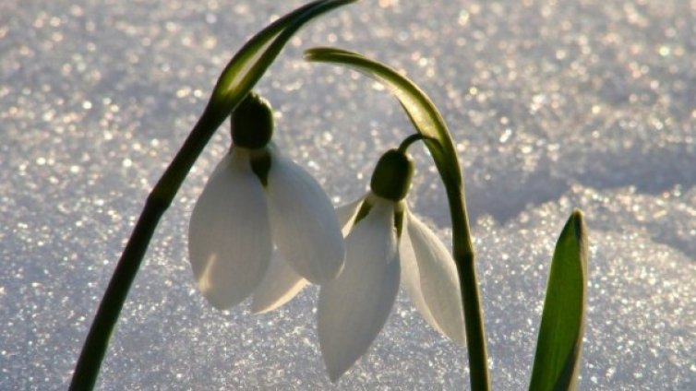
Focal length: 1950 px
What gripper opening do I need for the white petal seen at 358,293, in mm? 9 millimetres.
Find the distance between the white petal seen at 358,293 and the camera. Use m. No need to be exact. 0.24 metres.
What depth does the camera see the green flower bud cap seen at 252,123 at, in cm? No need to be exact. 24 centimetres.
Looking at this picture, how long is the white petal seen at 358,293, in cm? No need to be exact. 2 centimetres.
